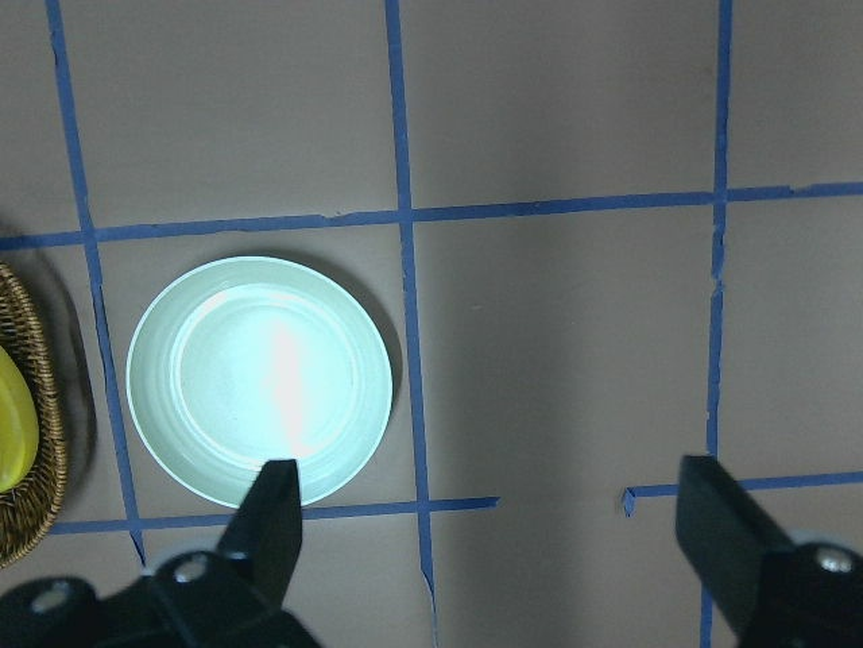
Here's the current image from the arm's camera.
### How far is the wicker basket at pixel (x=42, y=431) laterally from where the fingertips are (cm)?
Left 32.1 centimetres

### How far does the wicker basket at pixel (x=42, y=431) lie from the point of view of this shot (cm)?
Approximately 47.7 centimetres

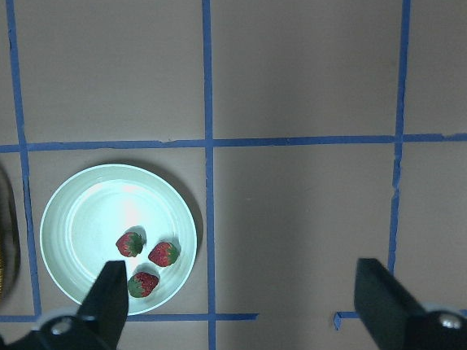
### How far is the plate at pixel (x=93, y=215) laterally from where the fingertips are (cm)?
Left 17.1 centimetres

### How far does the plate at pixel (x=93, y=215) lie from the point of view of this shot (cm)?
Approximately 48.8 centimetres

